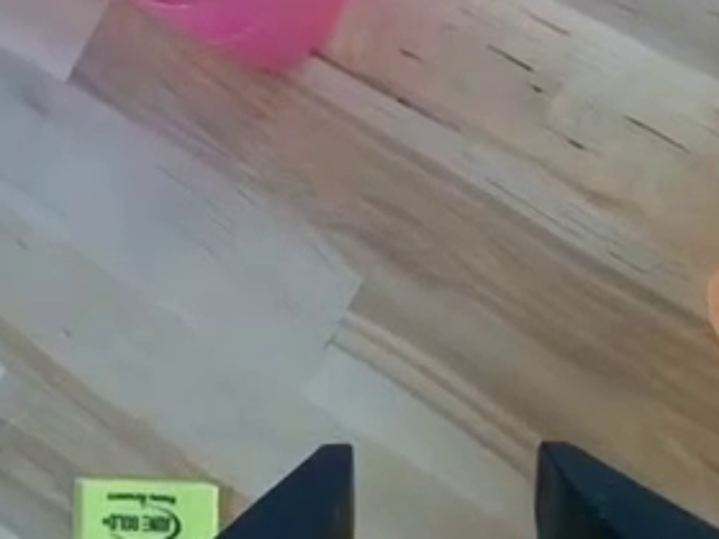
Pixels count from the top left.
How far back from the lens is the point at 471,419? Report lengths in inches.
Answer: Around 9.2 in.
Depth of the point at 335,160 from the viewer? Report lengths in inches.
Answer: Around 9.9 in.
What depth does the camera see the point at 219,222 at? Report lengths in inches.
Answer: Around 10.2 in.
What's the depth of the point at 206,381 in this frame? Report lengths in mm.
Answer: Around 253 mm.
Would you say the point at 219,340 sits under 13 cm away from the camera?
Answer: No.
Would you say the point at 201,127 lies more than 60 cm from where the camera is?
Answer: No.
